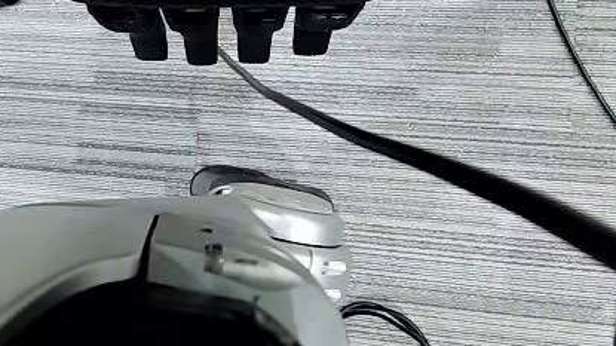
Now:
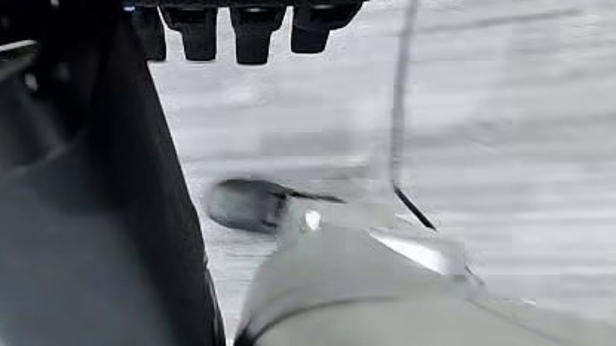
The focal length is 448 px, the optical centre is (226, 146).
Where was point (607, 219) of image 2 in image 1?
[380, 188]
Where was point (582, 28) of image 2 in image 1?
[392, 16]
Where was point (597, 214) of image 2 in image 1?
[373, 183]
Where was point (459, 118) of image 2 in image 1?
[276, 81]
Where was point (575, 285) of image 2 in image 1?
[345, 243]
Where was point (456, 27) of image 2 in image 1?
out of view
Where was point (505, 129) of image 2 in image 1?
[312, 98]
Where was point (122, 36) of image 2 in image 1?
on the gripper
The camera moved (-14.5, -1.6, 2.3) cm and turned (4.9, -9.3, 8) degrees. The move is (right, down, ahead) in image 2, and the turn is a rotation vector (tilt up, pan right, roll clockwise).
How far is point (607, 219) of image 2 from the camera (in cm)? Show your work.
Match in image 1: (380, 188)
Lens distortion: small
With the camera's turn undone = (380, 188) rotated by (-4.9, 9.3, -8) degrees = (477, 202)
Disparity in x = 477 - 607 = -130 px
Pixels from centre = 477 - 226 = 251 px
Depth = (focal length * move right - pixels from centre * move ahead) / disparity = (448 * (-14.5) - 251 * 2.3) / (-130) = (-6496 - 577.3) / (-130) = -7073.3 / (-130) = 54.4 cm
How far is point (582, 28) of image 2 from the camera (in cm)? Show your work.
Match in image 1: (392, 16)
Lens distortion: small
With the camera's turn undone = (392, 16) rotated by (-4.9, 9.3, -8) degrees = (457, 21)
Disparity in x = 457 - 582 = -125 px
Pixels from centre = 457 - 226 = 231 px
Depth = (focal length * move right - pixels from centre * move ahead) / disparity = (448 * (-14.5) - 231 * 2.3) / (-125) = (-6496 - 531.3) / (-125) = -7027.3 / (-125) = 56.2 cm
